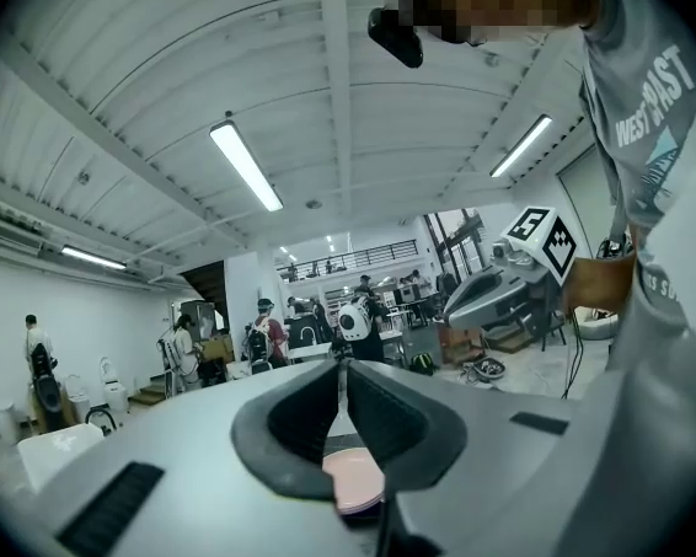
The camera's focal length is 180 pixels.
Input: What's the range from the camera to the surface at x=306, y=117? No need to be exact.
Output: The camera is 1.2 meters from the surface at x=306, y=117.
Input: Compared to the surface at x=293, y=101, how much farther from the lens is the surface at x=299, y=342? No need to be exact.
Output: Close to 1.8 meters.
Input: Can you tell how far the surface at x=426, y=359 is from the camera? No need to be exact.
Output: Somewhere near 2.4 meters.
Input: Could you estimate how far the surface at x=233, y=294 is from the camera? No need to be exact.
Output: 3.0 meters from the camera.
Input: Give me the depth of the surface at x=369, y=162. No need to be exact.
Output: It's 2.0 meters away.
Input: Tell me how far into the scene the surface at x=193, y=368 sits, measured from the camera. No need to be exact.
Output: Depth: 2.0 meters.
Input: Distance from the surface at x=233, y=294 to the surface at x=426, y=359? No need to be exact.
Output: Best guess: 3.4 meters.
